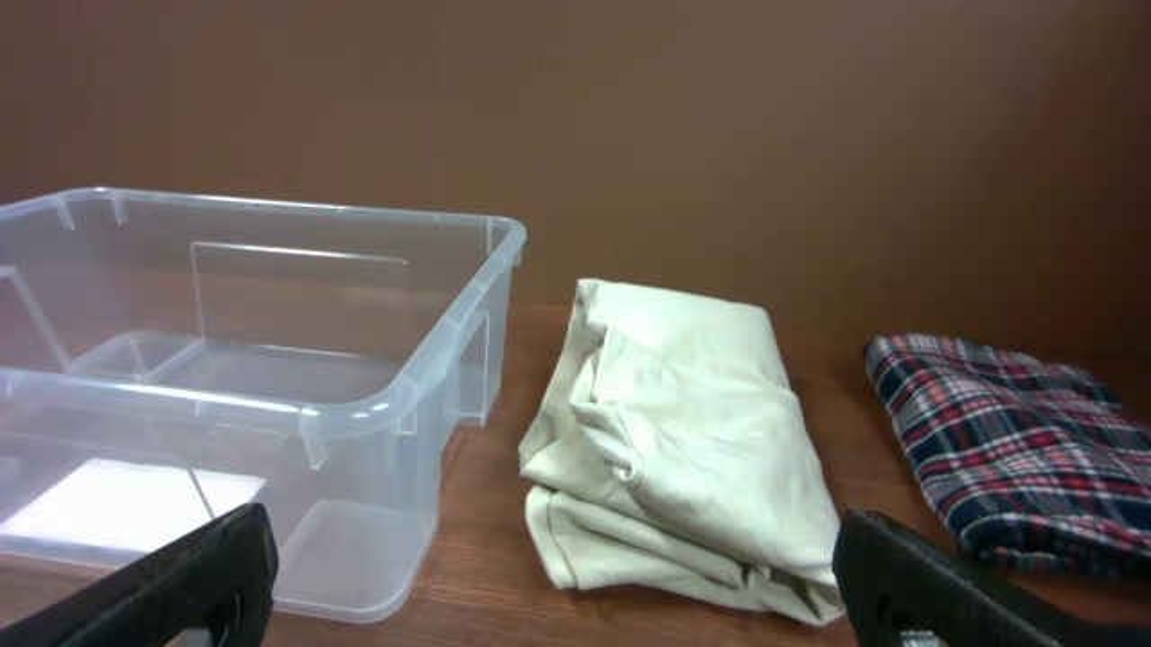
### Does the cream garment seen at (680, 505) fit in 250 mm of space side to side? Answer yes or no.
Yes

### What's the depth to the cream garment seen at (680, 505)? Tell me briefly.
Around 281 mm.

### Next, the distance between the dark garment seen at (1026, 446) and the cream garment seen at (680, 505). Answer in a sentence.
My estimate is 245 mm.

